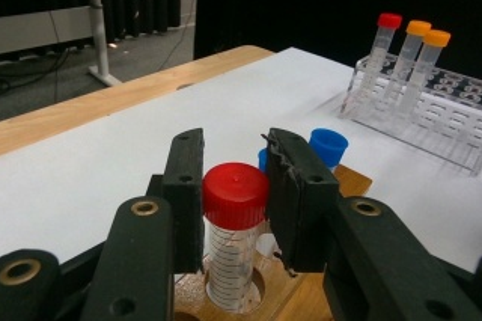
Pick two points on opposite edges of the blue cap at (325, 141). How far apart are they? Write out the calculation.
Physical span ≈ 1.7 cm
Edge pixels: (314, 130), (341, 158)
Apparent span = √((341 - 314)² + (158 - 130)²) = 39 px
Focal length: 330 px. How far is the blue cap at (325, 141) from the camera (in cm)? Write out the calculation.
Depth = focal length · physical span / apparent span = 330 · 1.7 / 39 = 14.4 cm
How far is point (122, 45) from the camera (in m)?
2.299
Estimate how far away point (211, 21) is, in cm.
150.0
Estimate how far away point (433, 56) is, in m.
0.327
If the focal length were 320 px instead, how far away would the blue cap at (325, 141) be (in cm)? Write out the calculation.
Depth = focal length · physical span / apparent span = 320 · 1.7 / 39 = 13.9 cm
